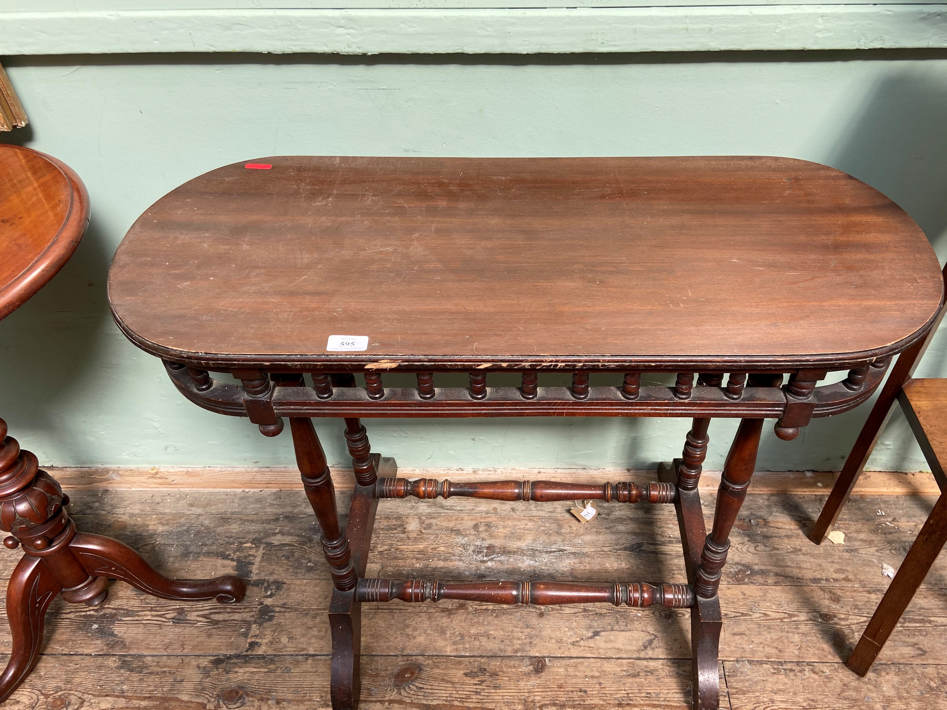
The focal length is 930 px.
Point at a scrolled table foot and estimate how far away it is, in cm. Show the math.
Position in the image: (146, 574)
Endpoints: (70, 546), (244, 597)
Apparent size = sqrt((244 - 70)**2 + (597 - 546)**2) = 181 px
Physical size ~ 24.0 cm
Depth = focal length * physical size / apparent size = 930 * 24.0 / 181 = 123.3 cm
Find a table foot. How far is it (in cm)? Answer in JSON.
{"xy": [348, 602], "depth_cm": 115.5}
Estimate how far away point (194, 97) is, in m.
1.090
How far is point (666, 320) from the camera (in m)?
0.848
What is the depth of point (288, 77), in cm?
107.6
